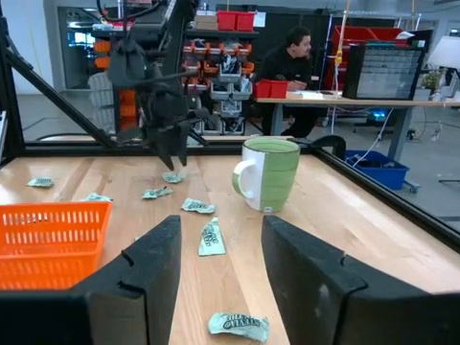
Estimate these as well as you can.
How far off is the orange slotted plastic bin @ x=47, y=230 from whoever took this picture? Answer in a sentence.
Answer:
Seen from the camera, the orange slotted plastic bin @ x=47, y=230 lies at a depth of 38.8 centimeters.
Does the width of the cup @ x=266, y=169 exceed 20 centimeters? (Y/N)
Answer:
N
